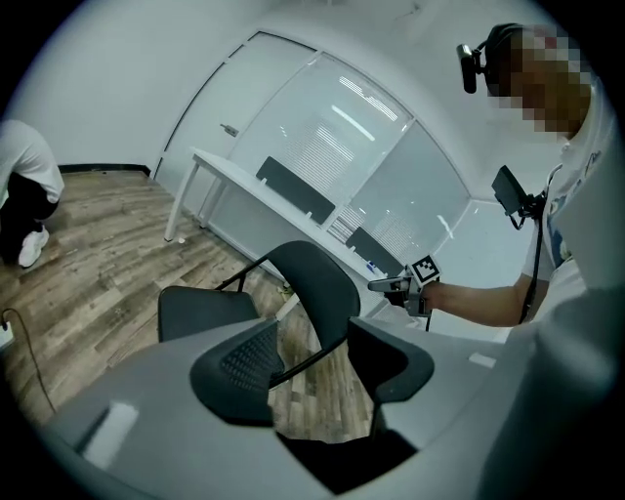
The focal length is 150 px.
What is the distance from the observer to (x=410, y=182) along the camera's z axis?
51.21 inches

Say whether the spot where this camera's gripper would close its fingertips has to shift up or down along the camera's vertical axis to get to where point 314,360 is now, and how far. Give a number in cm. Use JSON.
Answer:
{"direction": "down", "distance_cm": 26.8}

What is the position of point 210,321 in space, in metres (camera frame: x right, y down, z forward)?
(-0.342, 0.254, 0.413)

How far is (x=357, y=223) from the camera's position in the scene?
142.6 cm

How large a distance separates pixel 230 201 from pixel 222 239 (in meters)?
0.43

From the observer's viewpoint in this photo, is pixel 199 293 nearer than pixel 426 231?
Yes

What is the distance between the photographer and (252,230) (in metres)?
1.48

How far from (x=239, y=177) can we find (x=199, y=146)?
1.00m

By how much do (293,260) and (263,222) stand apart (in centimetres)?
102.6

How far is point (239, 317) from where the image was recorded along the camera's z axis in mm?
513

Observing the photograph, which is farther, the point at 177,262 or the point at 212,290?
the point at 177,262

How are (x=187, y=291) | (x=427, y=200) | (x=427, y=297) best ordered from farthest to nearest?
(x=427, y=200) → (x=187, y=291) → (x=427, y=297)

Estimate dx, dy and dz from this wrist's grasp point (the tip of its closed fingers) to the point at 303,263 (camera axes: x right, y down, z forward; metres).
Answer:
(-0.038, 0.006, 0.442)

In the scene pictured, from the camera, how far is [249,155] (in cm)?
122.5

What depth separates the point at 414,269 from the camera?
1.043ft

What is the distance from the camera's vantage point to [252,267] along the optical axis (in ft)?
1.95

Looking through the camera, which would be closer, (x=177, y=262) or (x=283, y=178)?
(x=177, y=262)

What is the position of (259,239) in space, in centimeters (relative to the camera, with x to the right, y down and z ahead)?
(-55.0, -8.2, 151.4)

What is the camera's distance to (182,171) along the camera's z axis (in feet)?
4.08

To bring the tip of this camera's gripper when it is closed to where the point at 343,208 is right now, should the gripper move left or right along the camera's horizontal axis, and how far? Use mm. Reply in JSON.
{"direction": "right", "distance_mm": 304}

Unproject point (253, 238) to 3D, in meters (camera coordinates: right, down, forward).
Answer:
(-0.614, -0.092, 1.508)

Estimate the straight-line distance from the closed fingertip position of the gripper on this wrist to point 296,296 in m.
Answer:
0.99

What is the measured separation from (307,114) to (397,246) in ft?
5.42

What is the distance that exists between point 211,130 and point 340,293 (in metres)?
1.91

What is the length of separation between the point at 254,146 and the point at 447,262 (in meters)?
2.37

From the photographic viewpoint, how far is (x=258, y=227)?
1469 millimetres

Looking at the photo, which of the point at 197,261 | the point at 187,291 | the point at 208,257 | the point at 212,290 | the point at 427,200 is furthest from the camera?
the point at 427,200
